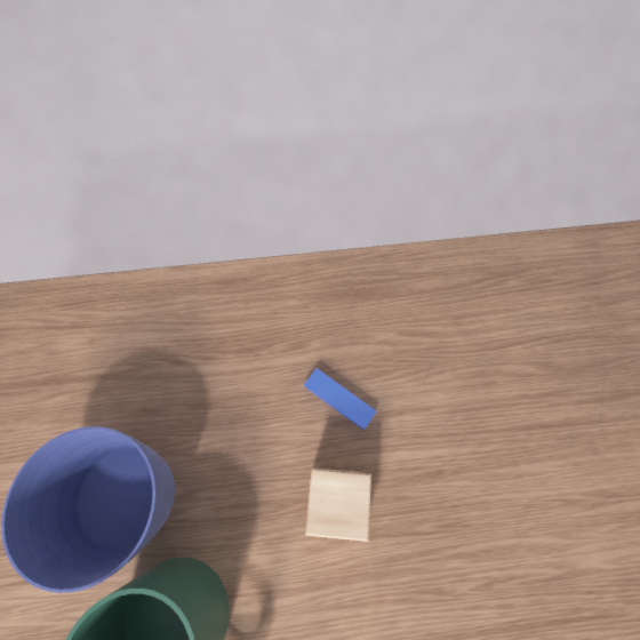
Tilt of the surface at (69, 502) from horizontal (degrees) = 79°
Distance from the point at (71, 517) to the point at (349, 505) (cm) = 23.9 centimeters
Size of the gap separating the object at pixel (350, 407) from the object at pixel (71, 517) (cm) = 14.0 centimeters
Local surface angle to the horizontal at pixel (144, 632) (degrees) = 0°
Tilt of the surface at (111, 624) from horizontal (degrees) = 90°
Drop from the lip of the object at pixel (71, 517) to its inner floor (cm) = 7.1 centimeters
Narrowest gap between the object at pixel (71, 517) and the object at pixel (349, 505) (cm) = 11.2 centimeters
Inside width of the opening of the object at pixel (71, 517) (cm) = 10.5 centimeters
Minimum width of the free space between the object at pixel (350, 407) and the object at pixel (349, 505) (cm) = 3.7 centimeters
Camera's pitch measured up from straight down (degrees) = 20°
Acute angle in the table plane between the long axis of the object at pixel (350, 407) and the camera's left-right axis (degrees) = 36°
